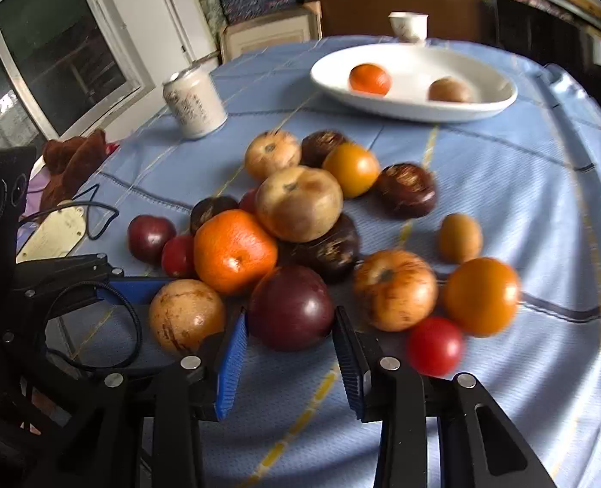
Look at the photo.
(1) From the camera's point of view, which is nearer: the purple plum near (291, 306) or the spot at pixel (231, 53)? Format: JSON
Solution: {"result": "purple plum near (291, 306)"}
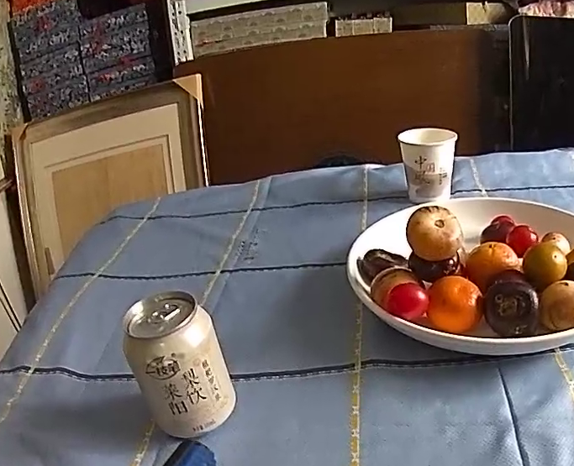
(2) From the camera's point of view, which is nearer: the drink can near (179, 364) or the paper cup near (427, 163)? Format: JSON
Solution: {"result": "drink can"}
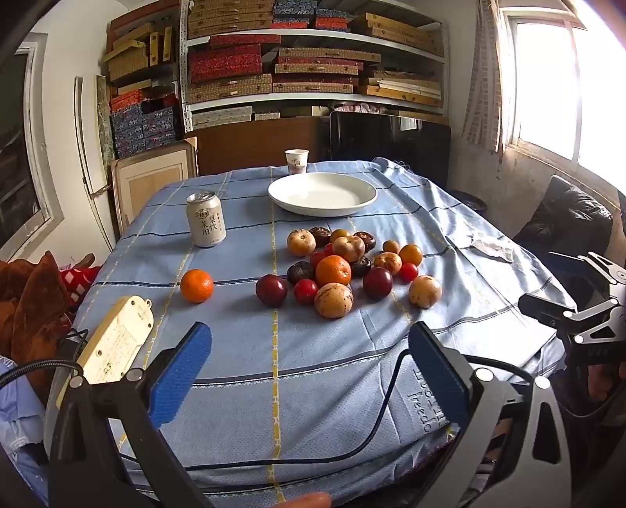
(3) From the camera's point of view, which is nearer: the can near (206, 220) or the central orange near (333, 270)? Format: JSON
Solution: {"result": "central orange"}
